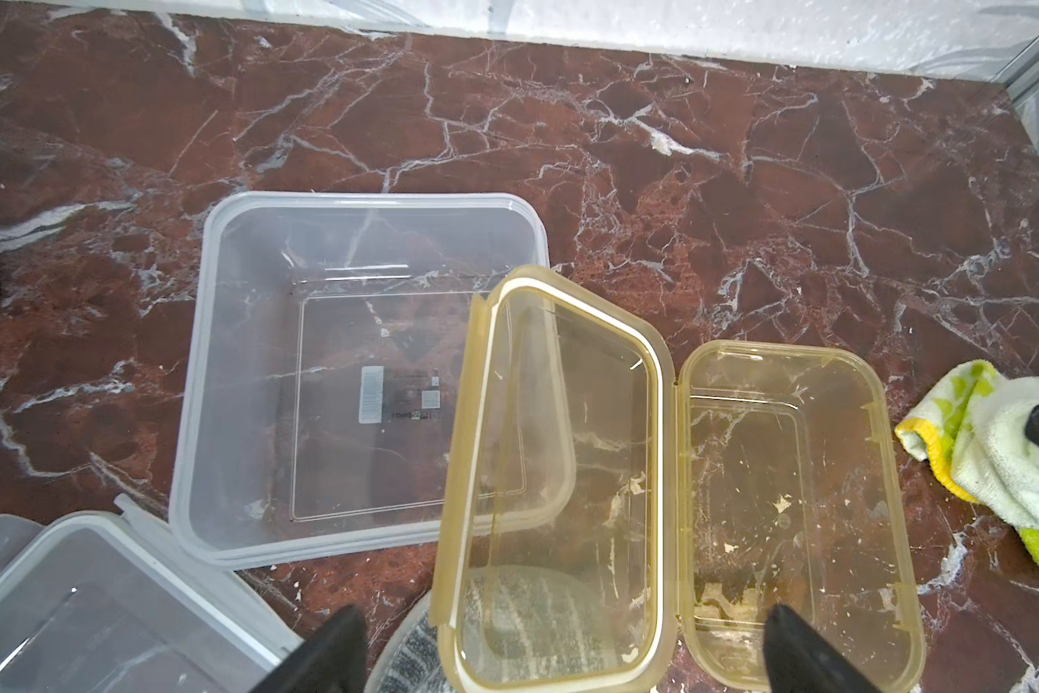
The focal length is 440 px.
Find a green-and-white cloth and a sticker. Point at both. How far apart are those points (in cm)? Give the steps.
Green-and-white cloth: at (961, 431), depth ≈ 32.0 cm
Sticker: at (371, 372), depth ≈ 27.9 cm
Gap in the image plane ≈ 41.8 cm
Depth gap = 32.0 − 27.9 = 4.1 cm
Total distance = √(gap in the image plane² + depth gap²) = √(41.8² + 4.1²) = 42.0 cm
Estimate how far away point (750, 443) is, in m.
0.309
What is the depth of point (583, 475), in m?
0.283
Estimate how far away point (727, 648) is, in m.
0.265
